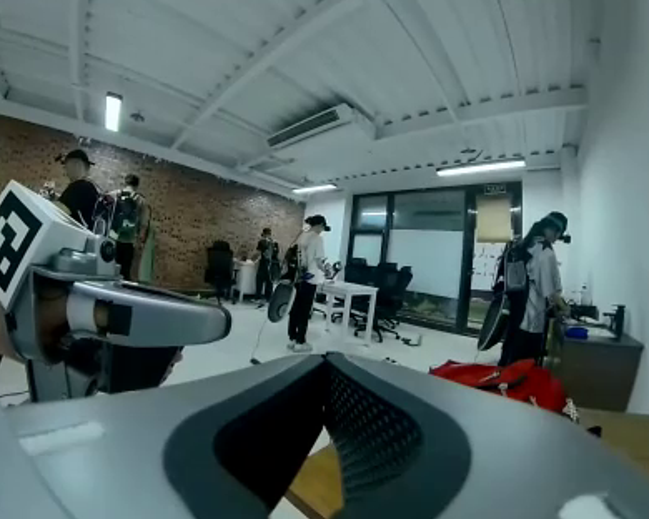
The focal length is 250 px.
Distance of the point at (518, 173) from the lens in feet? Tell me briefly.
10.5ft, roughly.
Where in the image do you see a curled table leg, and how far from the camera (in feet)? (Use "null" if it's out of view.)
null
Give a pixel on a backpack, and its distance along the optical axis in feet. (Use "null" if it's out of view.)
(503, 378), 1.4ft
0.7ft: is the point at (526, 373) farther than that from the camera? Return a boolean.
True
